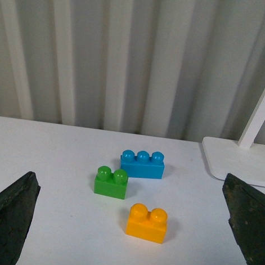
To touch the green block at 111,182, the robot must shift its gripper 0.000 m to the left, 0.225 m down and 0.256 m forward.
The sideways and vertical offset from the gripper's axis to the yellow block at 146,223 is 0.055 m to the right and 0.233 m down.
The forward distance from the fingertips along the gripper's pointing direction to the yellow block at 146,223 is 0.165 m.
